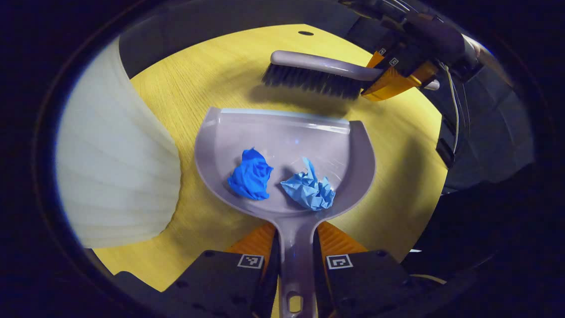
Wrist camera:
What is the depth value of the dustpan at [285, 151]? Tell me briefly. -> From where the picture was taken, the dustpan at [285, 151] is about 18.6 centimetres away.
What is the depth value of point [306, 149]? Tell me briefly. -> From where the picture was taken, point [306, 149] is about 18.8 centimetres away.
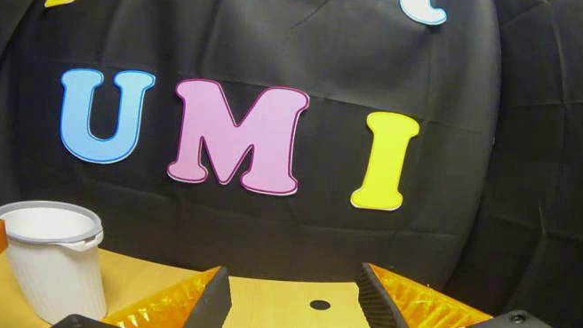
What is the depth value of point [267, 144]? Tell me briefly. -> From where the picture was taken, point [267, 144] is about 67.9 centimetres away.
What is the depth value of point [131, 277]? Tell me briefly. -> From where the picture was taken, point [131, 277] is about 57.3 centimetres away.
